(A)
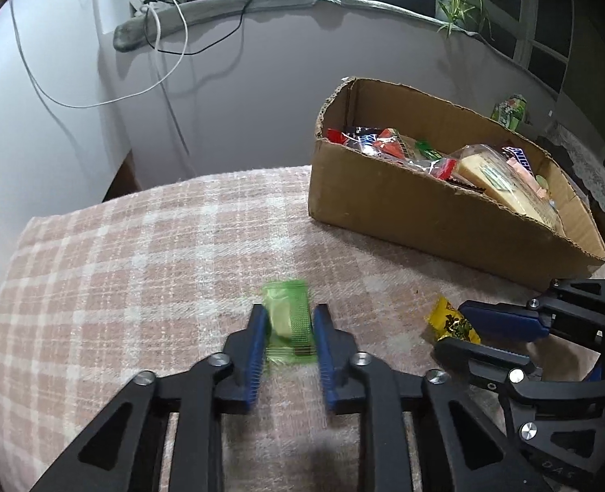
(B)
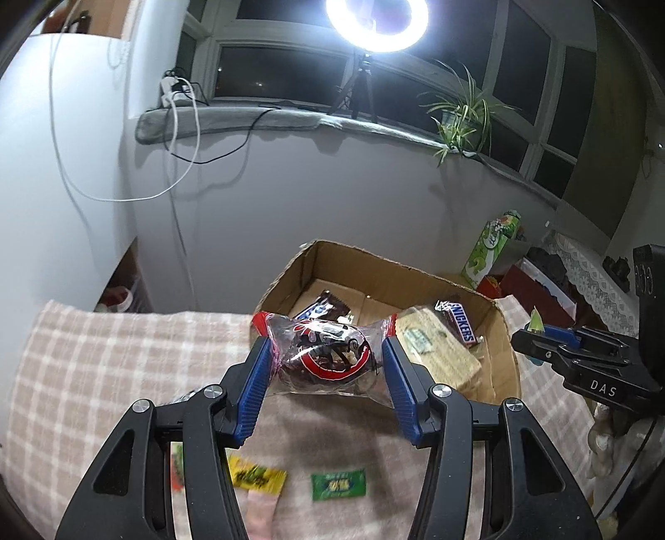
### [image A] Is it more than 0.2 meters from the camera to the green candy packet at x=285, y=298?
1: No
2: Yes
1

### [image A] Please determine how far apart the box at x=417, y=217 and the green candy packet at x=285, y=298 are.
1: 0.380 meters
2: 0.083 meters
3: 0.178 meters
2

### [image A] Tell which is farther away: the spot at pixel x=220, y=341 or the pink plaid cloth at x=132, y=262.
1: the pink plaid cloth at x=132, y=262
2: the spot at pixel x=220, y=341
1

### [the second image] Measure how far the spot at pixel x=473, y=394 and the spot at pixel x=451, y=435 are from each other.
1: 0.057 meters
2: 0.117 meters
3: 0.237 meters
3

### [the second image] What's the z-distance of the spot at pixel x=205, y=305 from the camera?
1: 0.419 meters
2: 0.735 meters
2

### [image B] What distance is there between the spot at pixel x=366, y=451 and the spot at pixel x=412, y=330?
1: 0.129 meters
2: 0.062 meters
1

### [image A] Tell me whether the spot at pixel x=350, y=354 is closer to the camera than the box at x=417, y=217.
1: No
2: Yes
2

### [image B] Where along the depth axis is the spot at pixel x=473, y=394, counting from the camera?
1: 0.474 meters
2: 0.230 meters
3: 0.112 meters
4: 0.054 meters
2

